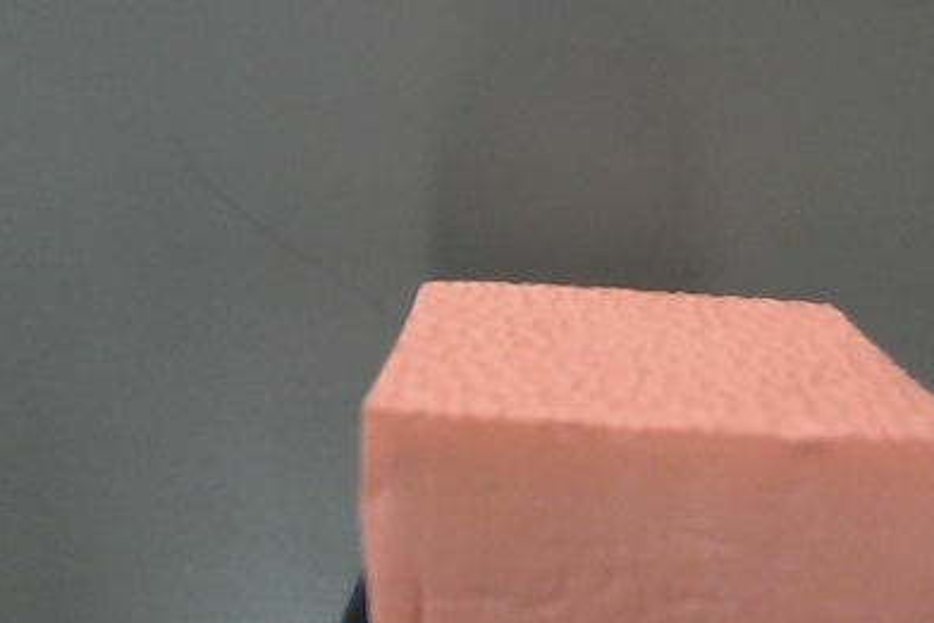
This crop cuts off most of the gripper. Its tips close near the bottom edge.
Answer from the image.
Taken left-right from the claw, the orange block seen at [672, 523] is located 0.2 cm right.
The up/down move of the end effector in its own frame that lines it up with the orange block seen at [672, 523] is 2.9 cm up.
